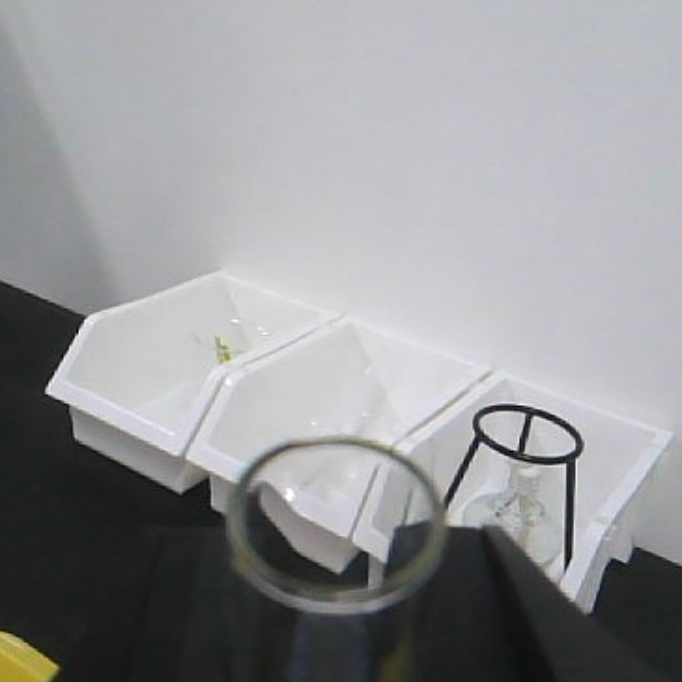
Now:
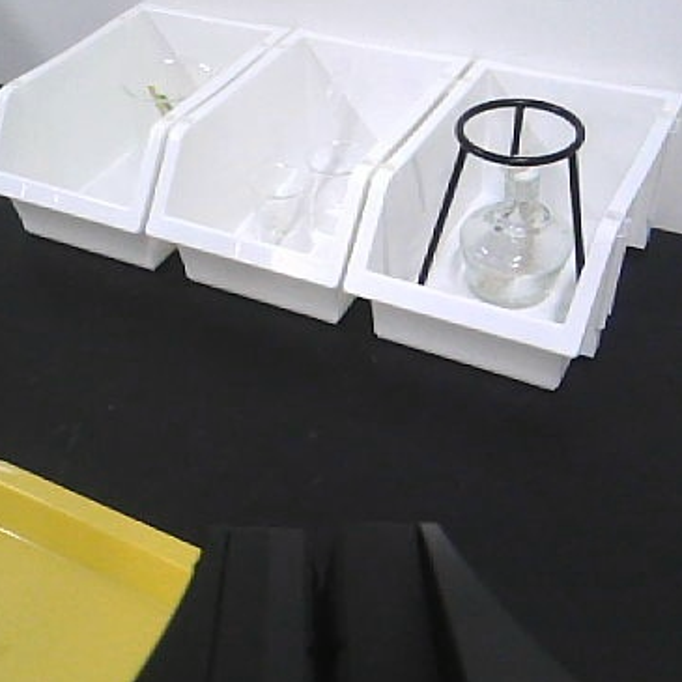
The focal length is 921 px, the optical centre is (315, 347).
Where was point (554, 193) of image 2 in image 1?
[551, 493]
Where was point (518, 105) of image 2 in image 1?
[528, 412]
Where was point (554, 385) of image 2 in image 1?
hidden
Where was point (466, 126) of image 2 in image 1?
[481, 420]
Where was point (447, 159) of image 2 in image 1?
[461, 445]
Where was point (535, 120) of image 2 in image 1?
[541, 427]
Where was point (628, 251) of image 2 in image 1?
[612, 561]
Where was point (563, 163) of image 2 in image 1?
[562, 467]
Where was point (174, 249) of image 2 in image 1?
[206, 477]
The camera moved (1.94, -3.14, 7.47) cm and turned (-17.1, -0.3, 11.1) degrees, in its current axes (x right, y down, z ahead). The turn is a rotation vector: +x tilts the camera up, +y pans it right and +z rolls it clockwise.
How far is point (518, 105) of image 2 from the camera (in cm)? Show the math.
In image 1: (528, 412)
Lens distortion: small
Without the rotation = (528, 412) rotated by (17.1, 0.3, -11.1) degrees = (521, 90)
Parallax in y = 90 - 105 = -15 px
Pixels from centre = 90 - 347 = -257 px
Depth = (focal length × move down - pixels from centre × move ahead) / parallax = (921 × (-3.14) - (-257) × 7.47) / (-15) = (-2891.94 - (-1919.79)) / (-15) = -972.15 / (-15) = 64.8 cm
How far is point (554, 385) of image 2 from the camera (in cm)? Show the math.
In image 1: hidden, so can't triangulate
Estimated depth ≈ 60.4 cm
